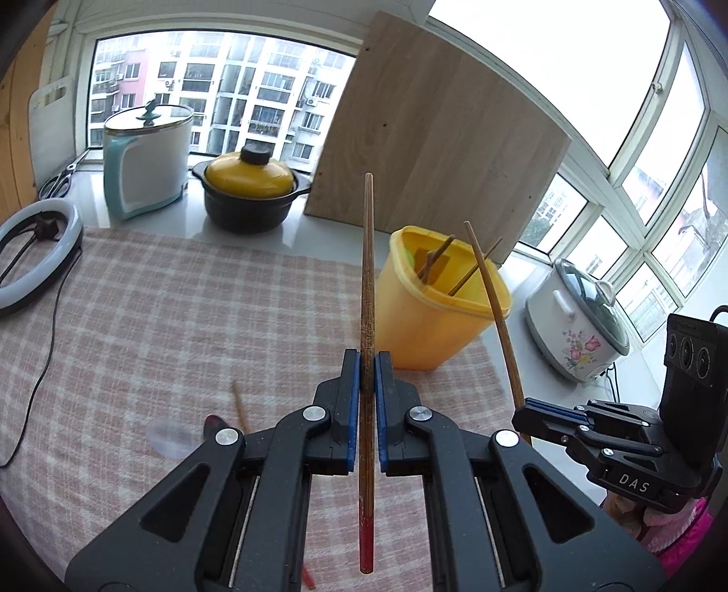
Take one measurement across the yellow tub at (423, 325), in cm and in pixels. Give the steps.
True size ≈ 17.0 cm
Edge pixels: (433, 368), (435, 232)
Size in pixels = √((435 - 433)² + (368 - 232)²) = 136 px
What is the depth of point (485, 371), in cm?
39.7
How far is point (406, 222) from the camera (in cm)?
57.5
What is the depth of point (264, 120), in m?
0.487
